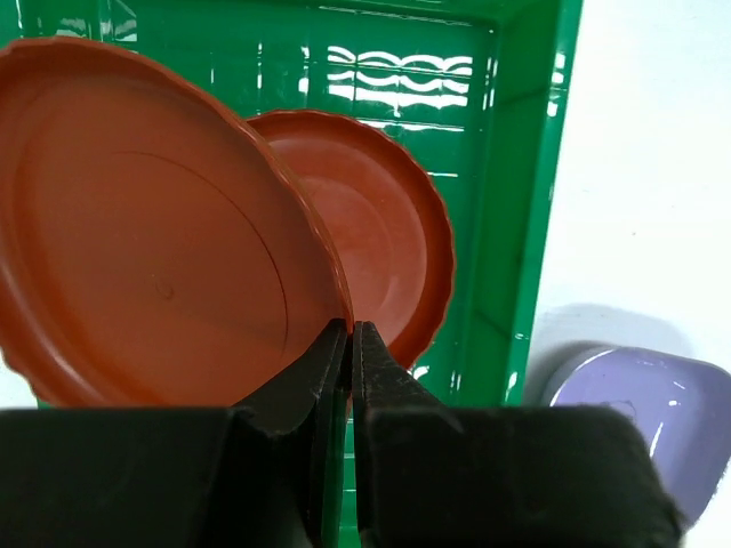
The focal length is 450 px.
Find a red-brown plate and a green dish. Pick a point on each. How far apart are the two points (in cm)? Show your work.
Red-brown plate: pixel (379, 204), depth ≈ 26.1 cm
Green dish: pixel (463, 79), depth ≈ 25.4 cm
Gap across the image ≈ 8.6 cm
Depth gap = 26.1 - 25.4 = 0.7 cm
Straight-line distance = √(gap across the image² + depth gap²) = √(8.6² + 0.7²) = 8.6 cm
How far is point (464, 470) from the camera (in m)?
0.031
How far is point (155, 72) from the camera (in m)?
0.119
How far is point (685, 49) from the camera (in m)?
0.267
